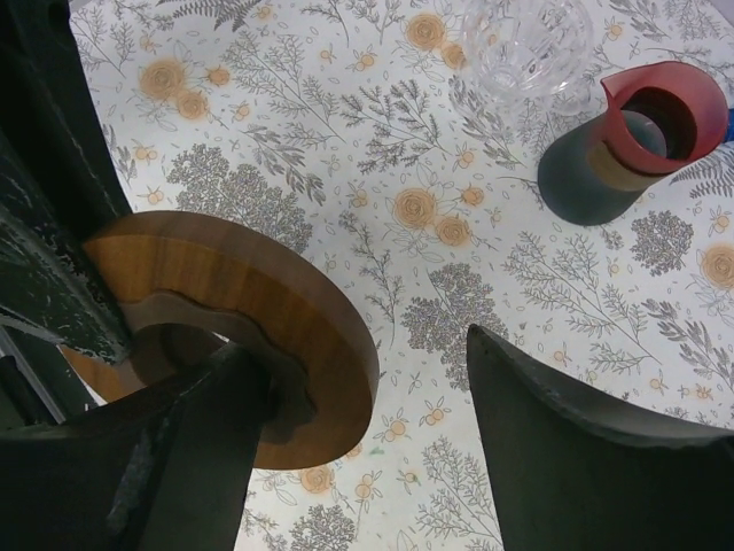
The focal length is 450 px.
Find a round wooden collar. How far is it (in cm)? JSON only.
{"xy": [197, 272], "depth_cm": 10.4}
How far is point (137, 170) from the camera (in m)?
0.428
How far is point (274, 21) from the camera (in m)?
0.448
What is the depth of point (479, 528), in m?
0.381
